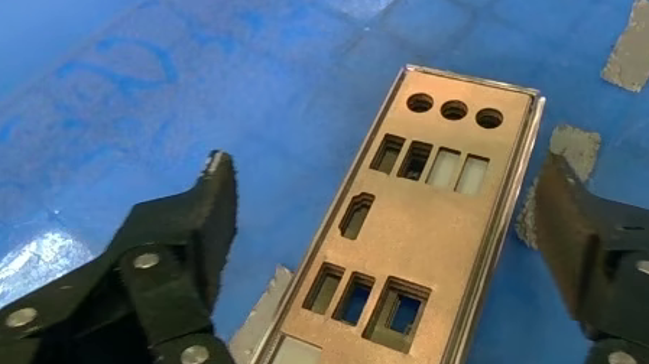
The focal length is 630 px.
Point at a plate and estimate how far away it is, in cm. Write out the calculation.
Position in the image: (401, 263)
Opposite edges: (314, 238), (485, 292)
Size in the image = √((485 - 314)² + (292 - 238)²) = 179 px
Real size ≈ 5.2 cm
Depth = focal length · real size / size in the image = 630 · 5.2 / 179 = 18.3 cm
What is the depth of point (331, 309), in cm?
17.4
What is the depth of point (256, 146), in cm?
23.4
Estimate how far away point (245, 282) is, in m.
0.200
